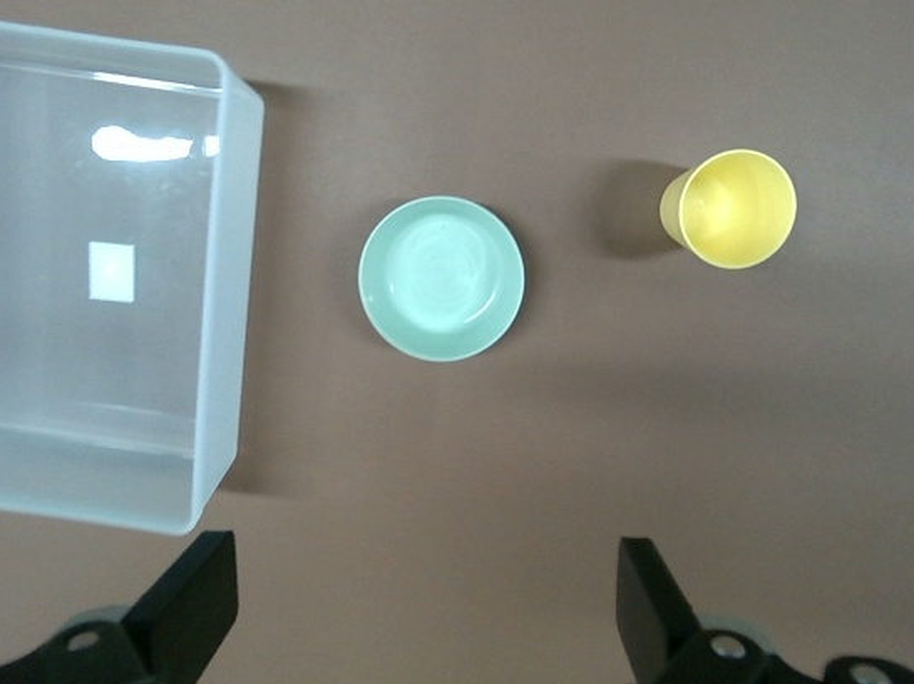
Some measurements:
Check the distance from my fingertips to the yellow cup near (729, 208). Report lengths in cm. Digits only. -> 41.8
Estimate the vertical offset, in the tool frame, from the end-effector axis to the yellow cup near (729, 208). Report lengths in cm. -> 12.4 up
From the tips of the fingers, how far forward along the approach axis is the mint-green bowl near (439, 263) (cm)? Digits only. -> 35.4
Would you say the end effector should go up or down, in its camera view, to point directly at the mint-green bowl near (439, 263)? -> up
